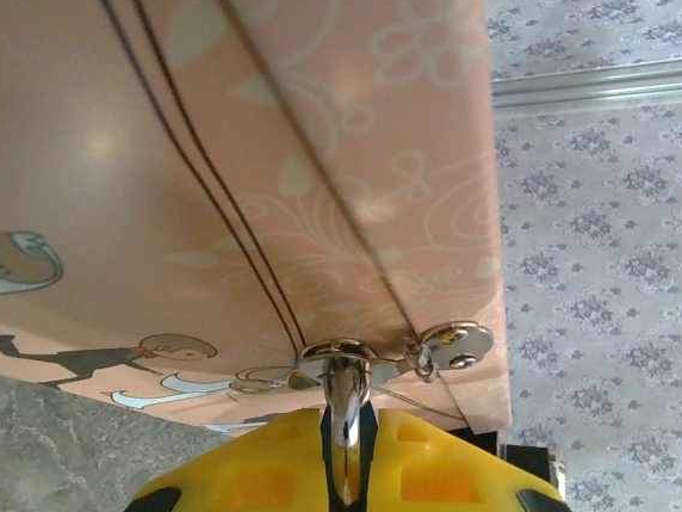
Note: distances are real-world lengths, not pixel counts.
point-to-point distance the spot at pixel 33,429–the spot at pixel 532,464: 179 mm
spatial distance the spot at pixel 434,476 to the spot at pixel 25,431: 127 mm
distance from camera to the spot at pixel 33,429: 138 mm
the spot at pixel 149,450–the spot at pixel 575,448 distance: 589 mm
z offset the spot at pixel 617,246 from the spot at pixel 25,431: 483 mm
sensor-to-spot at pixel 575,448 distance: 598 mm
